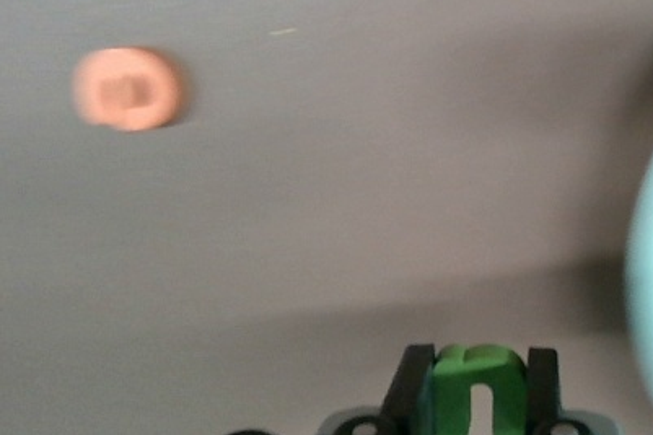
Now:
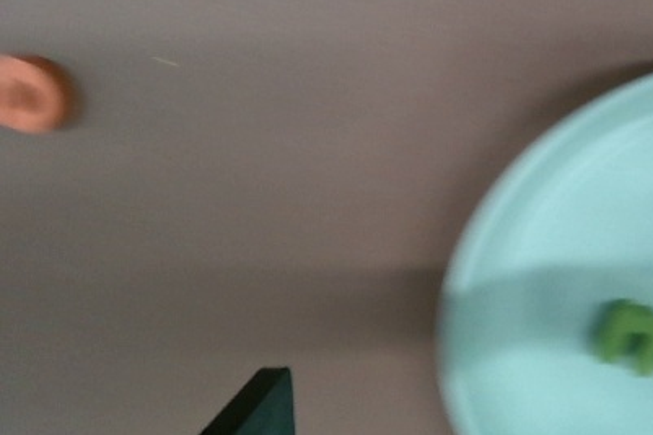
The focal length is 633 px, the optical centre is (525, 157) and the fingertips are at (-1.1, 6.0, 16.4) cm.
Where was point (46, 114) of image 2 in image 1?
[161, 105]
